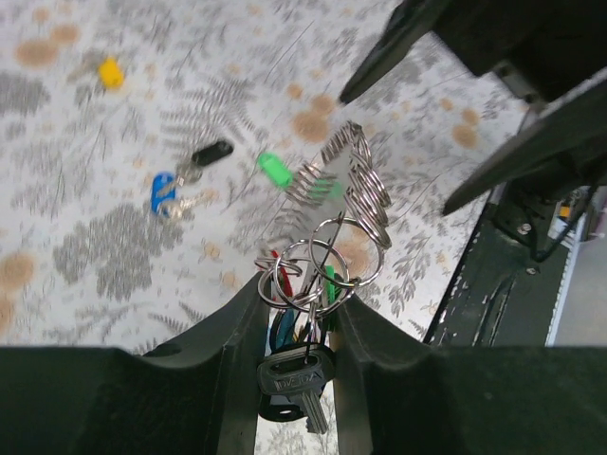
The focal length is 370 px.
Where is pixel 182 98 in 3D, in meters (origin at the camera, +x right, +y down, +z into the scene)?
(-0.141, -0.154, 0.421)

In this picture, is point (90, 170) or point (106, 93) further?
point (106, 93)

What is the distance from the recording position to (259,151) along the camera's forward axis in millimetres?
418

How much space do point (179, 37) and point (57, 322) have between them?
35.5 centimetres

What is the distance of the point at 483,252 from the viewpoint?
43.4cm

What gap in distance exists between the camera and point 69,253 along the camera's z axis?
329mm

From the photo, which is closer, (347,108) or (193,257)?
(193,257)

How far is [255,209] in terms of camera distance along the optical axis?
0.389 meters

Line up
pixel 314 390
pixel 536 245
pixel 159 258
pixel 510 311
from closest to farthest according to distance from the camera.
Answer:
1. pixel 314 390
2. pixel 159 258
3. pixel 510 311
4. pixel 536 245

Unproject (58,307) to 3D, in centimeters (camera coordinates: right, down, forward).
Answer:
(-21.1, 6.4, 31.1)

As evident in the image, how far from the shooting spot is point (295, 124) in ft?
1.456

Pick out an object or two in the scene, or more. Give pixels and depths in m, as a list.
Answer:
- green key (275, 171): 0.408 m
- blue key (163, 193): 0.367 m
- black key (211, 152): 0.398 m
- yellow key (111, 73): 0.404 m

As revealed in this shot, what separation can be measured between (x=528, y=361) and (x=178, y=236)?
355 mm

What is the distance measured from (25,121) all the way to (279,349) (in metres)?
0.398

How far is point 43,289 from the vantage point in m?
0.313

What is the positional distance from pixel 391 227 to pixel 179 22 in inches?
14.56

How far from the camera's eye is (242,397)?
80 mm

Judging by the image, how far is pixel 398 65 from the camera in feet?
1.733
